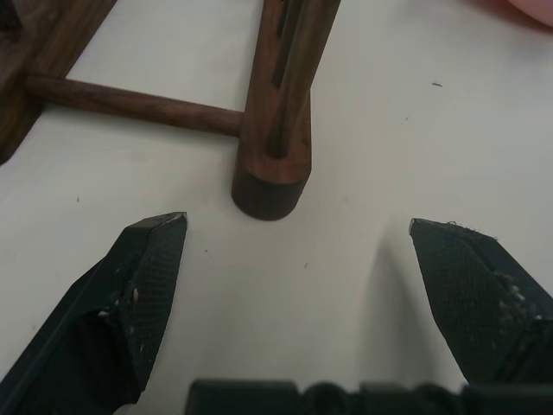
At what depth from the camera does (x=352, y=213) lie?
120mm

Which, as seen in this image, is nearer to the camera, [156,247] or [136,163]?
[156,247]

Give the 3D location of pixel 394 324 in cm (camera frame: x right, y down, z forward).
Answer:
(3.6, 3.5, 10.3)

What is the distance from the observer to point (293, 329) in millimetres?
98

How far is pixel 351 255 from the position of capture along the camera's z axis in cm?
11.3

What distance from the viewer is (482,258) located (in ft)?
0.236

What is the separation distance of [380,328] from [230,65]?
119 millimetres

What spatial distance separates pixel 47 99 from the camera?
113 mm

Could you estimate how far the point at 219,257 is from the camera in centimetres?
10.5

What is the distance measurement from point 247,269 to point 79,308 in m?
0.052

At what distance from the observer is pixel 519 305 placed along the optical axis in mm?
61

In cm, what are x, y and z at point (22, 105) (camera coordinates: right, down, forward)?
(-8.2, -3.4, 11.0)

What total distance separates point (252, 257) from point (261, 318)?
1.9 cm

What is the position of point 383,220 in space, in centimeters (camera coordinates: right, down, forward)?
(3.8, 0.4, 12.1)

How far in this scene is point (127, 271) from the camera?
6.6 centimetres

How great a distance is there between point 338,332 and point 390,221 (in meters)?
0.044

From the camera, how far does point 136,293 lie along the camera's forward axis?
0.066m

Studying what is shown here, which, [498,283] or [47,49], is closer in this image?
[498,283]

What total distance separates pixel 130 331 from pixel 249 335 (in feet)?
0.125

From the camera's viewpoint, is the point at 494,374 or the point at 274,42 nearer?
the point at 494,374
